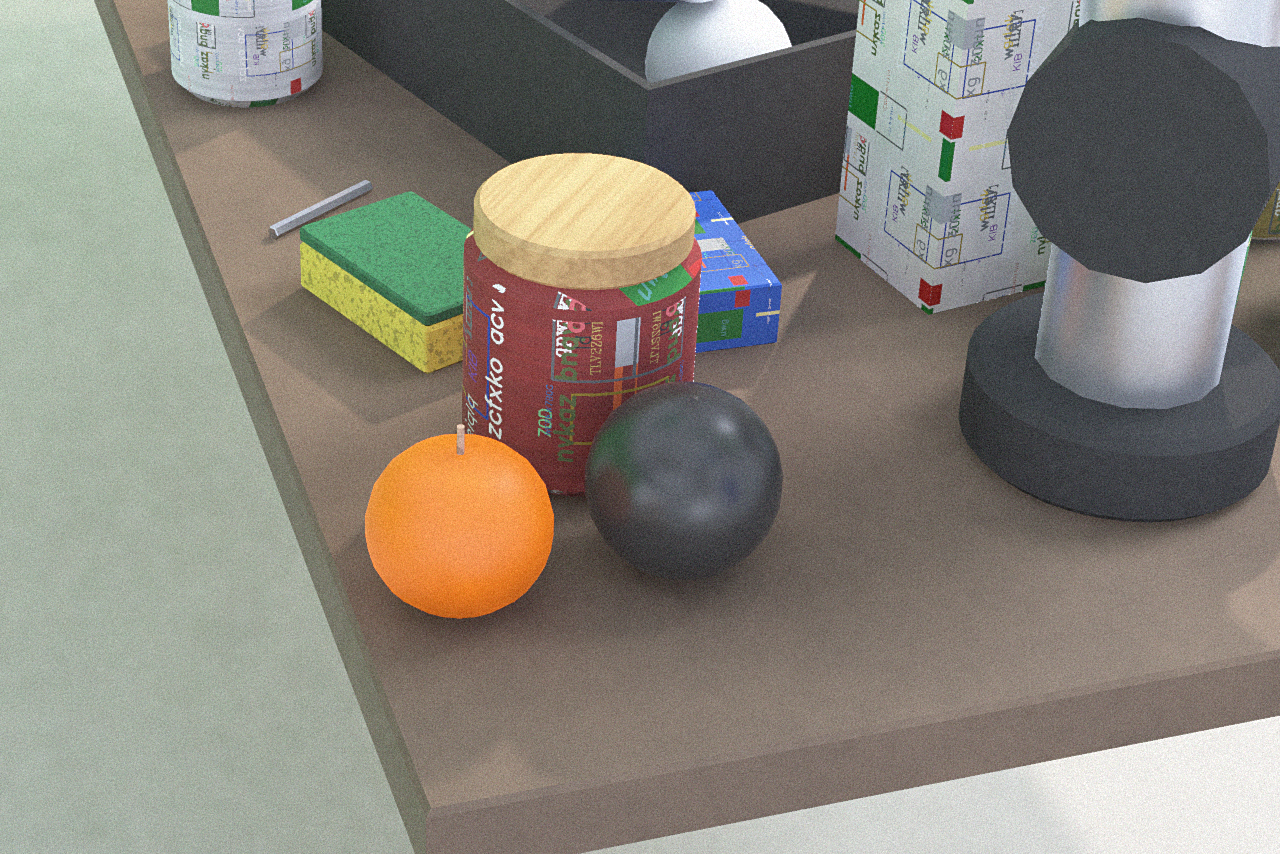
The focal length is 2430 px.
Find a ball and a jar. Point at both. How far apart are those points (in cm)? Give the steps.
Ball: at (683, 480), depth ~ 78.4 cm
Jar: at (574, 303), depth ~ 81.8 cm
Difference across the image ~ 6.9 cm
Depth difference = 81.8 - 78.4 = 3.4 cm
Straight-line distance = sqrt(difference across the image**2 + depth difference**2) = sqrt(6.9**2 + 3.4**2) = 7.7 cm
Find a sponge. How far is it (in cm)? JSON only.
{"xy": [393, 275], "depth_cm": 93.7}
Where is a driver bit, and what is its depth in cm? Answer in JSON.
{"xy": [320, 209], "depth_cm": 103.0}
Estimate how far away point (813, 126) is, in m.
1.046
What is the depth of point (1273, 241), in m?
1.053
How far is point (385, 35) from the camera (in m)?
1.145
